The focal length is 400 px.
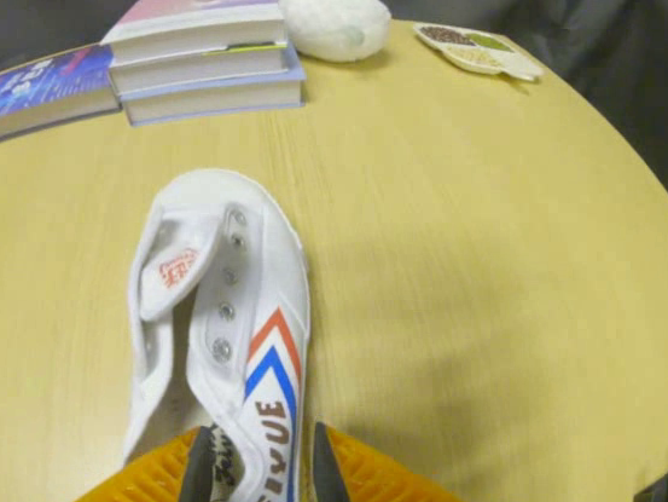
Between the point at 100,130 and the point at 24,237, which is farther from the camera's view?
the point at 100,130

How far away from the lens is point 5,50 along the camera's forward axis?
0.47 meters

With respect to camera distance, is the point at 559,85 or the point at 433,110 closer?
the point at 433,110

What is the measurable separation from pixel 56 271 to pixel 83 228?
1.69 inches

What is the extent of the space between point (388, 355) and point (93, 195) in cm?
24.5

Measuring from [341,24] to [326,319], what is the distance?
0.34 meters

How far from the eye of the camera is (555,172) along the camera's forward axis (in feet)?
1.08

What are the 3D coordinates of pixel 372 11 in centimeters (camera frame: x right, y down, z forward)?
(5.3, -29.1, 34.7)

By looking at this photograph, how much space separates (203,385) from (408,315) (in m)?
0.12

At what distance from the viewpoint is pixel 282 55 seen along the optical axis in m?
0.32

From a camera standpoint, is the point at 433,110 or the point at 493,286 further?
the point at 433,110

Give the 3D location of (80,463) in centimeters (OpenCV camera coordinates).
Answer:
(-12.2, 12.0, 13.9)

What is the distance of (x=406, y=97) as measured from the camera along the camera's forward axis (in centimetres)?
38.0

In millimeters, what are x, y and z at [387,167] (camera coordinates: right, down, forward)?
(43, -74, 301)

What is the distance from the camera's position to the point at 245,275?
0.572ft

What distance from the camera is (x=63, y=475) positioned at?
13.2cm

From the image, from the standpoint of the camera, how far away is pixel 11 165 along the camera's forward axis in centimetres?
28.1

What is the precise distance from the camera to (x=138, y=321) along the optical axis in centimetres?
13.7

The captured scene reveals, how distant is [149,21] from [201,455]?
393 millimetres

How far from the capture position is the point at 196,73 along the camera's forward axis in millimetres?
304

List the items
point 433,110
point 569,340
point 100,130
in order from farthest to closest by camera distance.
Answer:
point 433,110, point 100,130, point 569,340

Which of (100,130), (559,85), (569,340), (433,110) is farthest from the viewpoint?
(559,85)
